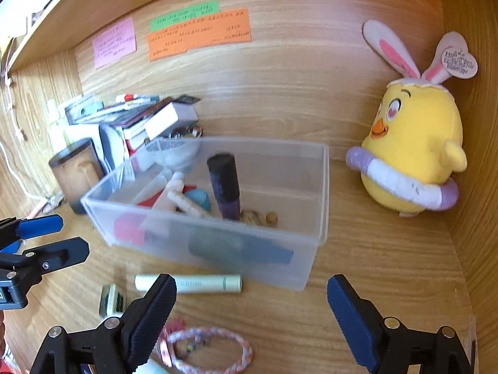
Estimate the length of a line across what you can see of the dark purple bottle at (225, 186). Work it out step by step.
Actual size ≈ 2.5 cm
Edges: (212, 189), (238, 185)
Apparent size = sqrt((238 - 212)^2 + (189 - 185)^2) = 26 px
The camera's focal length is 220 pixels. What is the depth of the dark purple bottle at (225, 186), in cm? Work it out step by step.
Distance from the camera = focal length * actual size / apparent size = 220 * 2.5 / 26 = 21.2 cm
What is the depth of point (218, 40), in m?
0.277
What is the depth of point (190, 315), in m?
0.180
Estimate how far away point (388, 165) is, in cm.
19.3
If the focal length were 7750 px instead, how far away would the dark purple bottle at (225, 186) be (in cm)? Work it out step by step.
Distance from the camera = focal length * actual size / apparent size = 7750 * 2.5 / 26 = 745.2 cm
